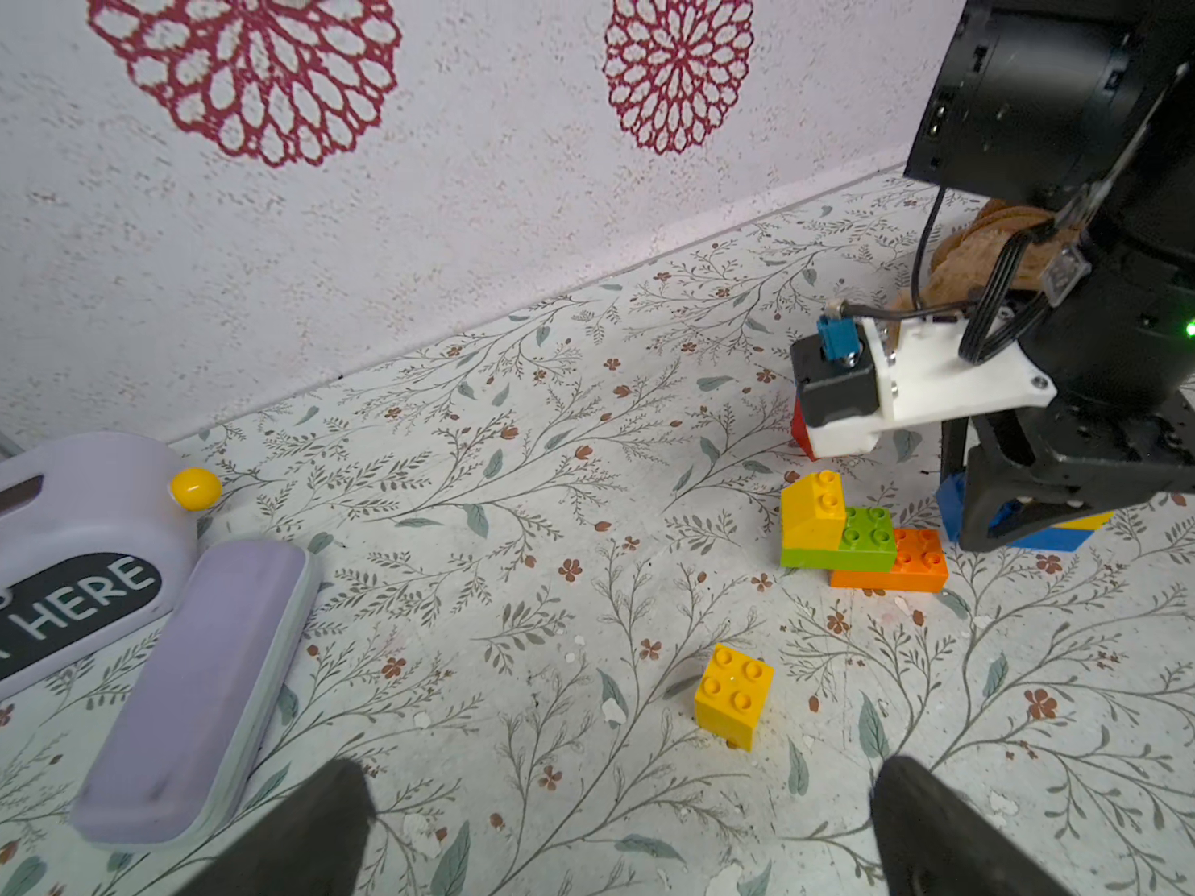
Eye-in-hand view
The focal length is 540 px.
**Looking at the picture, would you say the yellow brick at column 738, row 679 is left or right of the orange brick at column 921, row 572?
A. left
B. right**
A

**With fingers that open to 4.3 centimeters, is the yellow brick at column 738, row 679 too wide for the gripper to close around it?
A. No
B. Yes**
A

